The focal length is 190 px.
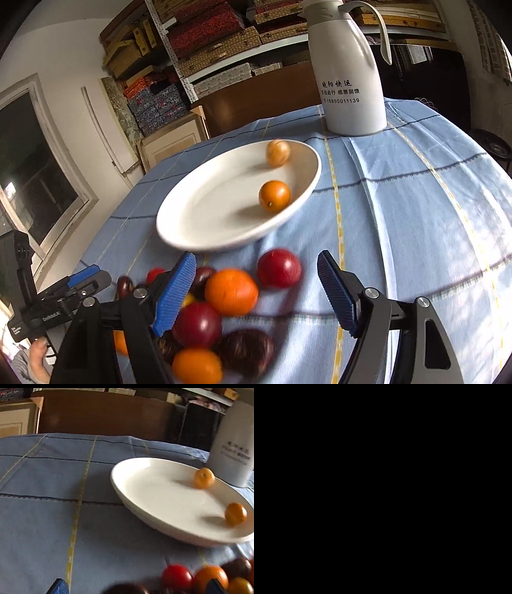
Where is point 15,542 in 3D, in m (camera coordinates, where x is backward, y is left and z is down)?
(-0.190, 0.128, 0.053)

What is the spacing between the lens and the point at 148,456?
0.531 meters

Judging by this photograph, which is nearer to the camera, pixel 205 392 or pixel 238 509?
pixel 238 509

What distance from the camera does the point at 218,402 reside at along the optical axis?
1.218 m

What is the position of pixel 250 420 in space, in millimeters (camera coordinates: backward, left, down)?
(-412, -312, -203)

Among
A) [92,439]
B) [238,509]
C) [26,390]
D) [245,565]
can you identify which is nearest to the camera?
[245,565]

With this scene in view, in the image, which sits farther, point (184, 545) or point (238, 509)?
point (238, 509)

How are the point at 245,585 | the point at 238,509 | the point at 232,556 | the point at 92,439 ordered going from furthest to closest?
the point at 92,439
the point at 238,509
the point at 232,556
the point at 245,585

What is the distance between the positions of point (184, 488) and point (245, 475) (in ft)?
0.781

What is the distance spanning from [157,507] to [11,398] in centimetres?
126.6

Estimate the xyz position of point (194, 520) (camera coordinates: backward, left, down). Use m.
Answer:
(-0.275, -0.100, 0.042)

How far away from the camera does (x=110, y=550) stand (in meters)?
0.207

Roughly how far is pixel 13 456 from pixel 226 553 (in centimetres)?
46.8

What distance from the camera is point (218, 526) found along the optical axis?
27.4 cm

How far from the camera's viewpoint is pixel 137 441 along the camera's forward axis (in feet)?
2.052

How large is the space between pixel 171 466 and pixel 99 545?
0.262 metres

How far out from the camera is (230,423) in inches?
17.53

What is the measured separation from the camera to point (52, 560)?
0.180 meters

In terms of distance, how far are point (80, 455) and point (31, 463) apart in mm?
119

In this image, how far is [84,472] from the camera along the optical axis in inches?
14.53

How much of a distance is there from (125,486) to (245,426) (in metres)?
0.367

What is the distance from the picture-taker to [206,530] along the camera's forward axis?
0.258m

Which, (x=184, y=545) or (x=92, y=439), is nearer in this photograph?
(x=184, y=545)
